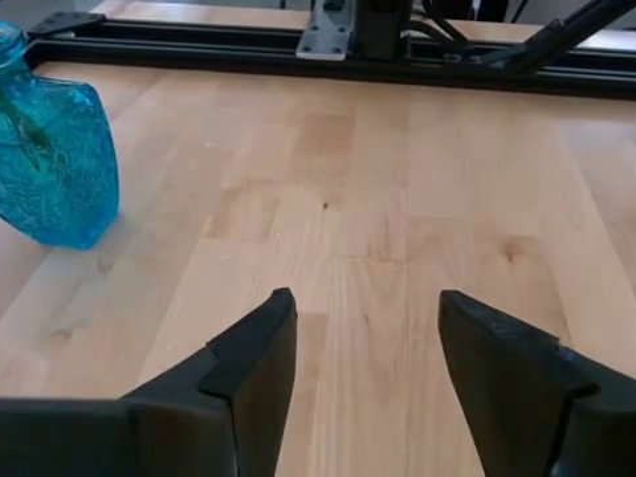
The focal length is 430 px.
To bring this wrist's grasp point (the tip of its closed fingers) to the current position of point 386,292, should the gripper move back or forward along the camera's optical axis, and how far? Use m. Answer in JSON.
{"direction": "forward", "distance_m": 0.152}

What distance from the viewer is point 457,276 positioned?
27.0 centimetres

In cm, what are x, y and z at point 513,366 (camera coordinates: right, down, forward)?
(3.3, 2.1, 7.0)

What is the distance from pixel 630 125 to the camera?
0.383 metres

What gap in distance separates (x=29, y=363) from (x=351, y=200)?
0.222 metres

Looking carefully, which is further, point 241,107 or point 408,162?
point 241,107

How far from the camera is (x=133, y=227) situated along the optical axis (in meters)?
0.302

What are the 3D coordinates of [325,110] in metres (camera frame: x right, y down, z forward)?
(0.007, -0.120, 0.403)

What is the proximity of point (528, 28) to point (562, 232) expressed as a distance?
0.363 metres

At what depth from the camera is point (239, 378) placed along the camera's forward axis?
64mm

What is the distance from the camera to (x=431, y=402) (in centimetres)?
21.5

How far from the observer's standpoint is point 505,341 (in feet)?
0.244

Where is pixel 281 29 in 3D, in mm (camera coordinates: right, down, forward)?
(-40, -233, 480)

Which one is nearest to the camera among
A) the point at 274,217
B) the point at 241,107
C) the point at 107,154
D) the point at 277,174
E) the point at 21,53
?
the point at 21,53

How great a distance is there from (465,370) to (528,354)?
0.072 feet

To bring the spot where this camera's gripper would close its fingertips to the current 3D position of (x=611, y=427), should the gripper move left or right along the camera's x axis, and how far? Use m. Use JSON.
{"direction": "right", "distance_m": 0.021}

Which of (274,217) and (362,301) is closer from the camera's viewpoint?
(362,301)

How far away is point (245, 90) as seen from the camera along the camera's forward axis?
0.429 m

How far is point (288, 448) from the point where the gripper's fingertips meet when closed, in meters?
0.124

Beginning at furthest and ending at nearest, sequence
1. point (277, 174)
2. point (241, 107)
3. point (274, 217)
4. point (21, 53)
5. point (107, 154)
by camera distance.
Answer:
1. point (241, 107)
2. point (277, 174)
3. point (274, 217)
4. point (107, 154)
5. point (21, 53)

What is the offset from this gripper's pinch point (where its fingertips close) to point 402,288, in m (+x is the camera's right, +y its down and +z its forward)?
(0.039, 0.011, 0.155)

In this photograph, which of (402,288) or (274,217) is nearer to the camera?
(402,288)

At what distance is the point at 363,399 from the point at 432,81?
33.4cm

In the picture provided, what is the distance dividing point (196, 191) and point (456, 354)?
0.889 ft

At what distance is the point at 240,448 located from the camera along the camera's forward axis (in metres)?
0.062

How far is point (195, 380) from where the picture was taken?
63 millimetres

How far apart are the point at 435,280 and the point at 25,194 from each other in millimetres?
243
